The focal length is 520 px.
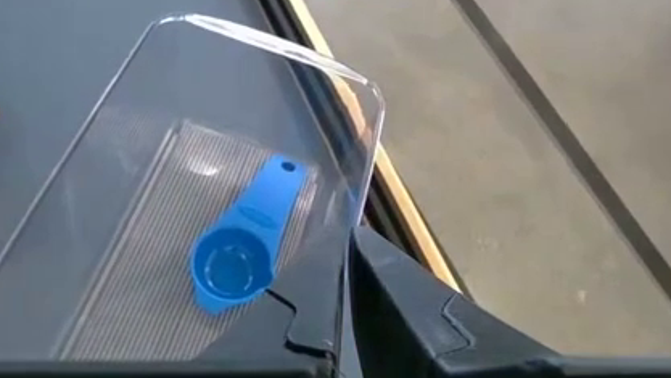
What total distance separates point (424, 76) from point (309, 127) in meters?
1.158

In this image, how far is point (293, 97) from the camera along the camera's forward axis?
411mm

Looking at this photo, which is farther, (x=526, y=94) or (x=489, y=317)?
(x=526, y=94)

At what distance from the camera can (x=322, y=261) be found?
0.284 feet

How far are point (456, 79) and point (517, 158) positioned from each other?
284 millimetres

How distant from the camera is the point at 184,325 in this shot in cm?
31.5

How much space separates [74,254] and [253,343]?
30.4 cm

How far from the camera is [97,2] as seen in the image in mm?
427

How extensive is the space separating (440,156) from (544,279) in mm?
390

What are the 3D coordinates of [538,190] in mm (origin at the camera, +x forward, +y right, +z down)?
(1404, 533, 2)

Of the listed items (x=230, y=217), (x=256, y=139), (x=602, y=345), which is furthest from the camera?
(x=602, y=345)

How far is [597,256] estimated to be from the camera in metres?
1.354

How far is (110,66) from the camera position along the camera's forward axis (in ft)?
1.310

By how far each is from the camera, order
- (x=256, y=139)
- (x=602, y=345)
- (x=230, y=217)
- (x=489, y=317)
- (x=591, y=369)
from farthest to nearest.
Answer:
(x=602, y=345) > (x=256, y=139) > (x=230, y=217) > (x=489, y=317) > (x=591, y=369)

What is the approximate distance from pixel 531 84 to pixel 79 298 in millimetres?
1511

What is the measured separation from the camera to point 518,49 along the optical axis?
162.9 centimetres

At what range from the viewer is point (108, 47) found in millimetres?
408

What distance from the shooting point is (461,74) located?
152.8 centimetres

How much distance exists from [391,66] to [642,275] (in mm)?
845

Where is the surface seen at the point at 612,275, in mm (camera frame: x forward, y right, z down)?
(1339, 687, 215)

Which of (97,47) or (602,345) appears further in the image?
(602,345)

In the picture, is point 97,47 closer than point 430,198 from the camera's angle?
Yes

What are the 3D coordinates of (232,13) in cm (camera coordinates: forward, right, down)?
(45.0, -9.1, -15.5)
